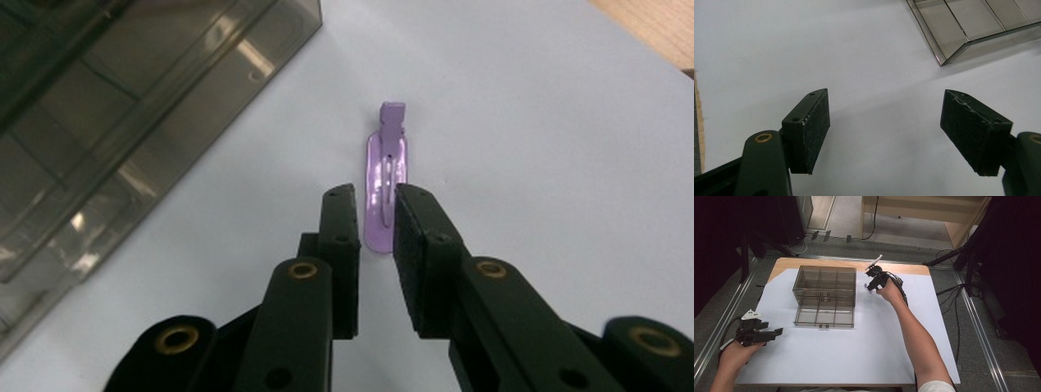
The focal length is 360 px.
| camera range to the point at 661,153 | 13.3 cm |
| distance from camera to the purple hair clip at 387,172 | 13.2 cm |
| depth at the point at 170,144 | 12.0 cm |
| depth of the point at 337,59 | 13.9 cm |
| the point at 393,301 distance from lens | 12.9 cm |
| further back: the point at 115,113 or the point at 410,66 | The point at 410,66 |
